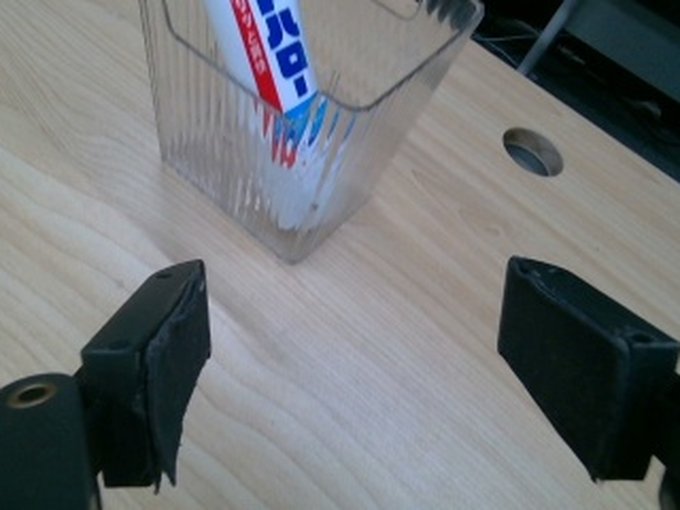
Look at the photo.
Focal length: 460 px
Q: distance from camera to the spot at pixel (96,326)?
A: Roughly 19.2cm.
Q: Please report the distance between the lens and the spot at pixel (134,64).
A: Roughly 27.9cm from the viewpoint.
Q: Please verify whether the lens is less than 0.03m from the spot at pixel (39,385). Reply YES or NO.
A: NO.
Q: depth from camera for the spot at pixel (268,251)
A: I'd estimate 23.5cm.
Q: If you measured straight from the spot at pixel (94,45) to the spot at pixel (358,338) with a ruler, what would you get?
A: Around 24.0cm.
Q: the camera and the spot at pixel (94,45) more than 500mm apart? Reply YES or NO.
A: NO.
